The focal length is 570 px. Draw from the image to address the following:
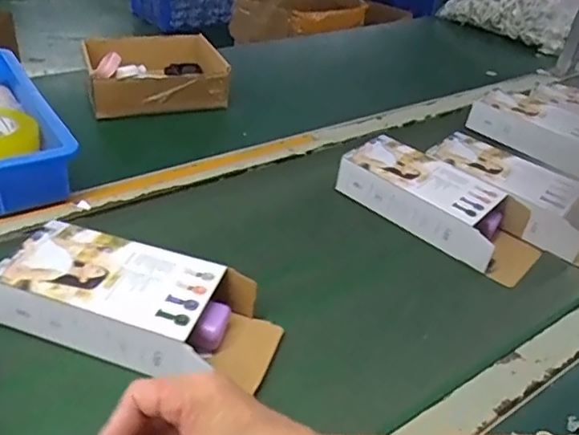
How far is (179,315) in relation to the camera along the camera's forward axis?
1.616 feet

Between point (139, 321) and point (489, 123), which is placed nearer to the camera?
point (139, 321)

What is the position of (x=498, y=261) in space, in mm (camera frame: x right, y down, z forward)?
(244, 51, 664)

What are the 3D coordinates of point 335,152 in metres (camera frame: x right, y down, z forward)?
(0.067, -0.095, 0.824)

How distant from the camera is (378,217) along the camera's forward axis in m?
0.730

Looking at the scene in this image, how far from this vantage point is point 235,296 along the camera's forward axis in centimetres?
55.1

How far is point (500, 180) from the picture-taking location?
2.389 feet

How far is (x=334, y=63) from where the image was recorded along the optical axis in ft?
4.730

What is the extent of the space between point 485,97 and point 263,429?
75.4 centimetres

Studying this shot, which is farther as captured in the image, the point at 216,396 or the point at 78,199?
the point at 78,199

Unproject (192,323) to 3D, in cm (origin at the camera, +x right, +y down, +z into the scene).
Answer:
(-8.4, 9.1, 49.0)

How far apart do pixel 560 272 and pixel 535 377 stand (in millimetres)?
169

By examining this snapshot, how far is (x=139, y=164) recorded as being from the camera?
87.7 cm

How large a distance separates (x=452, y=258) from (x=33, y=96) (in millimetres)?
595

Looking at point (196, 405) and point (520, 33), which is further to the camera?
point (520, 33)

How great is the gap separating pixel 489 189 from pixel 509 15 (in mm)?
799

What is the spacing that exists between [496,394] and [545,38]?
39.68 inches

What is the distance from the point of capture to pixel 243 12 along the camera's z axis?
2.453m

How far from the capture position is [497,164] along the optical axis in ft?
2.466

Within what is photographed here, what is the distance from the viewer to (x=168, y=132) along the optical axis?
2.926 feet

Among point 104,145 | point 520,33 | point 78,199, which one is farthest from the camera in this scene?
point 520,33

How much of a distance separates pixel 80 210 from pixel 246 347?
0.269m

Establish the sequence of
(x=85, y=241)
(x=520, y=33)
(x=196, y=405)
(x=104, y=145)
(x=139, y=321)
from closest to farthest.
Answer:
1. (x=196, y=405)
2. (x=139, y=321)
3. (x=85, y=241)
4. (x=104, y=145)
5. (x=520, y=33)
